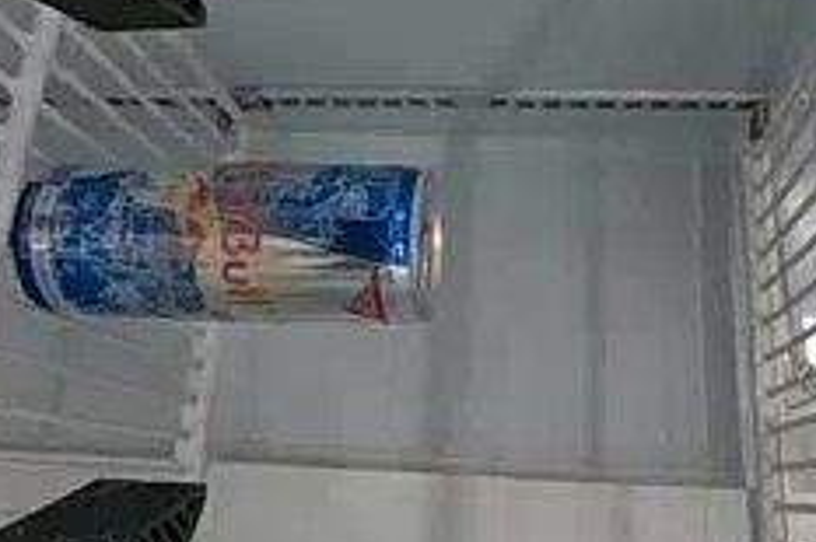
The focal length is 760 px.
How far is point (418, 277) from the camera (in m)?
0.236
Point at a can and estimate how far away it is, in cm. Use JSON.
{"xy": [316, 243], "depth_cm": 23.1}
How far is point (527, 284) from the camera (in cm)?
41.1
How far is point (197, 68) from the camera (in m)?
0.371
